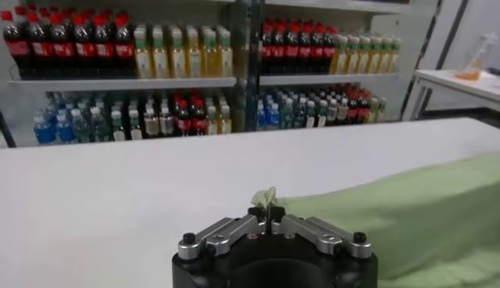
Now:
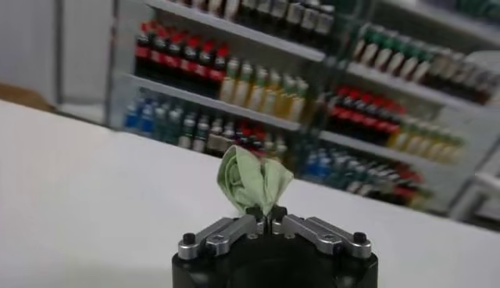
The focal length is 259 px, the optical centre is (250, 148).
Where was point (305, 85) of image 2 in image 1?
[228, 33]
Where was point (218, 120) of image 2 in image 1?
[149, 101]
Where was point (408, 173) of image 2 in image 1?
[357, 93]
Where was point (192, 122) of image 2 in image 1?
[119, 113]
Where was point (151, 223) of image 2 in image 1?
[40, 261]
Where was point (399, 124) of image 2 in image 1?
[335, 46]
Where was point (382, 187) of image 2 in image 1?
[336, 115]
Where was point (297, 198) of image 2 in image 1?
[238, 157]
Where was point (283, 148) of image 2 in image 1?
[227, 108]
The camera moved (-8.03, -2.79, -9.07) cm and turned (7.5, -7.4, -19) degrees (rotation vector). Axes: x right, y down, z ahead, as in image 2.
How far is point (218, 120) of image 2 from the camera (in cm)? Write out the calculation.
In image 1: (149, 101)
Lens distortion: small
Without the rotation = (149, 101) rotated by (-7.5, 7.4, 19) degrees = (201, 113)
Disparity in x = 201 − 218 = -17 px
Pixels from centre = 201 − 250 = -49 px
Depth = (focal length × move right − pixels from centre × move ahead) ÷ disparity = (259 × (-8.03) − (-49) × (-9.07)) ÷ (-17) = (-2079.77 − 444.43) ÷ (-17) = -2524.2 ÷ (-17) = 148.5 cm
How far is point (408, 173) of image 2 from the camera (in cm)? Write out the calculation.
In image 1: (357, 93)
Lens distortion: small
Without the rotation = (357, 93) rotated by (-7.5, 7.4, 19) degrees = (404, 170)
Disparity in x = 404 − 408 = -4 px, too small to triangulate
Estimated depth ≈ 155.9 cm
